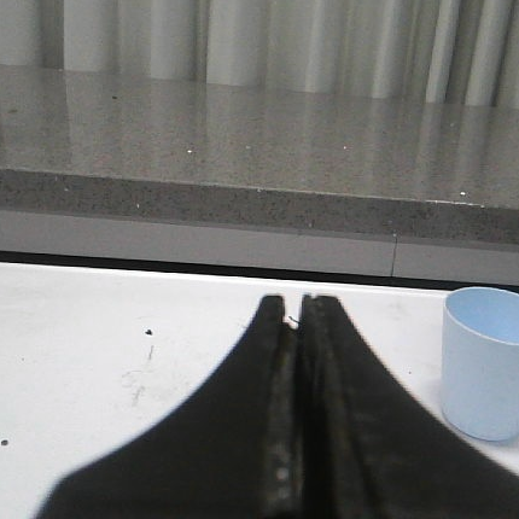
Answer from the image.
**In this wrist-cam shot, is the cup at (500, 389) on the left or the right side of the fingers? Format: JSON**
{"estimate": "right"}

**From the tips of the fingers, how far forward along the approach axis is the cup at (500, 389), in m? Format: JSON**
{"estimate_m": 0.219}

